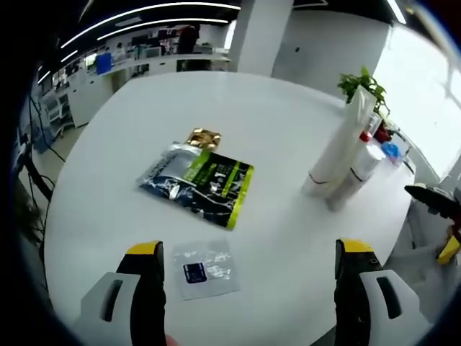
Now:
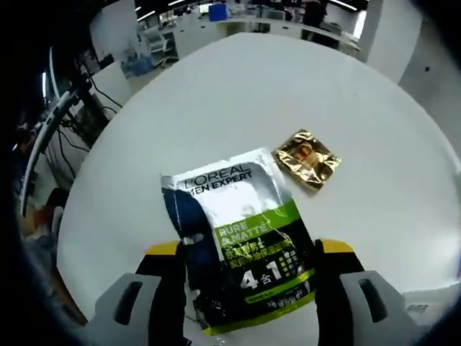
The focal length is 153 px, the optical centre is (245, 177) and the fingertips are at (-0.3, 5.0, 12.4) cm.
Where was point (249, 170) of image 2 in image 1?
[176, 153]
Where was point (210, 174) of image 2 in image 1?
[158, 164]
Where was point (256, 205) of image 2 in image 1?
[188, 163]
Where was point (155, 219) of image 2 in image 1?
[141, 203]
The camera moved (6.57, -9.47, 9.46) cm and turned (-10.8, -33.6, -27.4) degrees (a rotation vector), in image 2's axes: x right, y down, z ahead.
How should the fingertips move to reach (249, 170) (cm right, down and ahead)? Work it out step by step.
In image 1: (176, 153)
Lens distortion: too large to triangulate
Estimated depth ≈ 15.0 cm
Right of the camera = (x - centre x) * depth / focal length = (249 - 245) * 15.0 / 153 = 0.4 cm
Down from the camera = (y - centre y) * depth / focal length = (170 - 177) * 15.0 / 153 = -0.7 cm
Offset = (right, down, depth) - fingertips = (0.4, -0.7, 15.0) - (-0.3, 5.0, 12.4) = (0.7, -5.7, 2.6) cm
Would the fingertips close on that exact spot? no
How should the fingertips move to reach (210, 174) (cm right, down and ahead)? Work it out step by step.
In image 1: (158, 164)
Lens distortion: too large to triangulate
Estimated depth ≈ 14.9 cm
Right of the camera = (x - centre x) * depth / focal length = (210 - 245) * 14.9 / 153 = -3.4 cm
Down from the camera = (y - centre y) * depth / focal length = (174 - 177) * 14.9 / 153 = -0.3 cm
Offset = (right, down, depth) - fingertips = (-3.4, -0.3, 14.9) - (-0.3, 5.0, 12.4) = (-3.1, -5.3, 2.5) cm
Would the fingertips close on that exact spot? no
